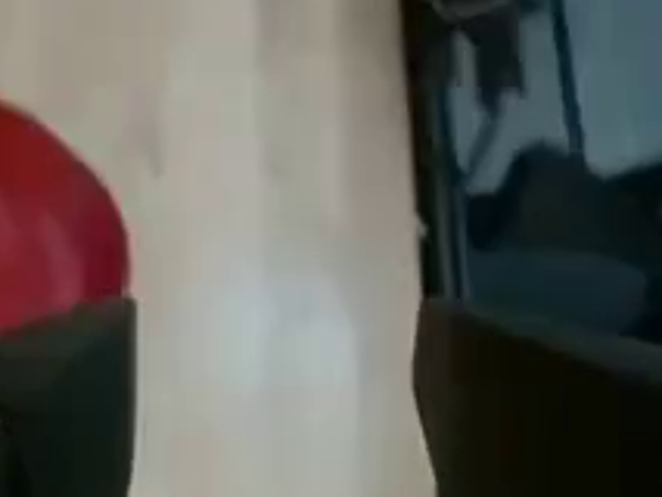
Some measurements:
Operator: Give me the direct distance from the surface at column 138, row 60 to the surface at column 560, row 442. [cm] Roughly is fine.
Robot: 31 centimetres
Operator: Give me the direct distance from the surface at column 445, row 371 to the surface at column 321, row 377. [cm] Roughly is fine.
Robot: 31 centimetres
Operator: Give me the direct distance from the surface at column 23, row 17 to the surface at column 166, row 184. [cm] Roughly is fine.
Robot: 8 centimetres
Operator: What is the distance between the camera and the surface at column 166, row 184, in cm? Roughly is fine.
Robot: 36 centimetres
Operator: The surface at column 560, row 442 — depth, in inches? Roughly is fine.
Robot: 3 inches
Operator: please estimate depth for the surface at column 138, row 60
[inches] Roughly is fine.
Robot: 14 inches
